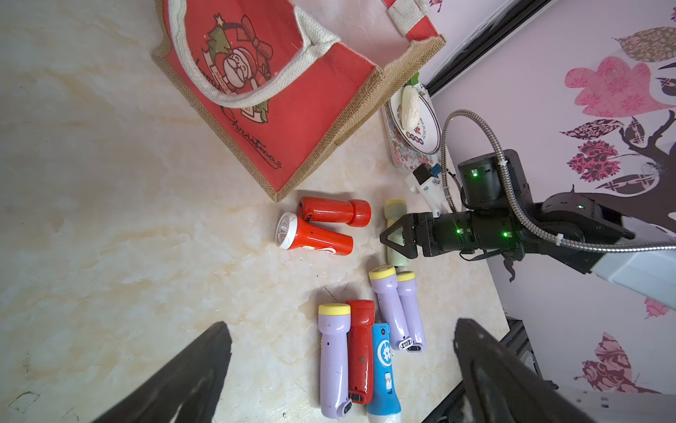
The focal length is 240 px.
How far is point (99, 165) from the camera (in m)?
0.26
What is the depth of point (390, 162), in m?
0.56
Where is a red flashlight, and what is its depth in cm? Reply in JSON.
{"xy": [360, 338], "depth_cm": 33.7}
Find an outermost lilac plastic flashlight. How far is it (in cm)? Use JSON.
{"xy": [334, 320], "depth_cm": 31.5}
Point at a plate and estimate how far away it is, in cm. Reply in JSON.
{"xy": [423, 138], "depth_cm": 65.8}
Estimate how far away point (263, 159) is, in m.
0.34
